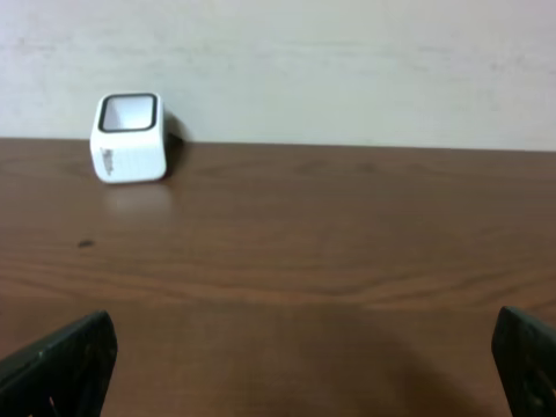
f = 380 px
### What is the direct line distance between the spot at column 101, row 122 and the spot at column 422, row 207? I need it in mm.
421 mm

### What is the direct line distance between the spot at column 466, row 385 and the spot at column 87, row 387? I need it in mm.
254 mm

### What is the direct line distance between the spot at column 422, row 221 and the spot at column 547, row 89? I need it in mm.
324 mm

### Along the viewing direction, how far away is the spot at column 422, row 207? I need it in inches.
17.4 in

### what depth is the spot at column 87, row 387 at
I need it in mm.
84 mm

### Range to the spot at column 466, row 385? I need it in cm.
25.1 cm

